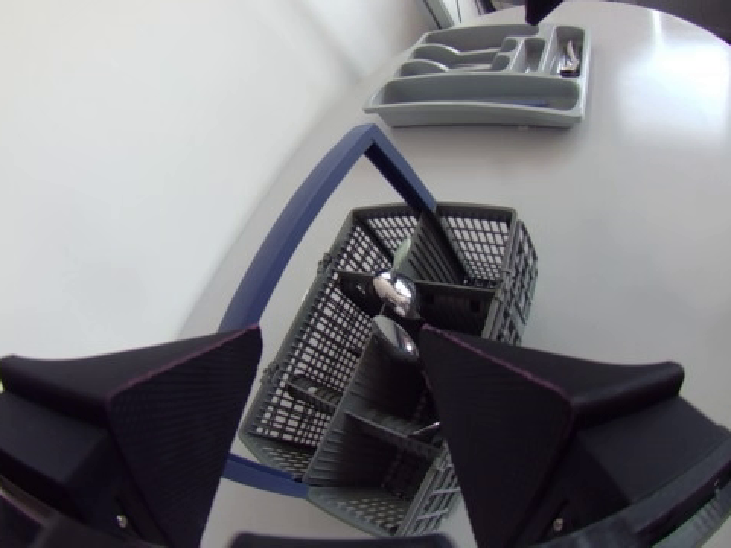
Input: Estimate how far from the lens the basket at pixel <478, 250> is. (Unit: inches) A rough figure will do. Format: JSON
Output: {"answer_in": 10}
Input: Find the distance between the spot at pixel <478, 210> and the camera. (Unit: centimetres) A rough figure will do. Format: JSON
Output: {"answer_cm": 23}
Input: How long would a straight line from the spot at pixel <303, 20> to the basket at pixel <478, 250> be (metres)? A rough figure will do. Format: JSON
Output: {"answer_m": 0.77}
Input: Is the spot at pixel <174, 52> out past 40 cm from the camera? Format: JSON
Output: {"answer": true}
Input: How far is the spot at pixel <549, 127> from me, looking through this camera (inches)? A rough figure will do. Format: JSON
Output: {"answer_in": 15}
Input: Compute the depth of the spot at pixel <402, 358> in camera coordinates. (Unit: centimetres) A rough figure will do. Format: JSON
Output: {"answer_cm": 22}
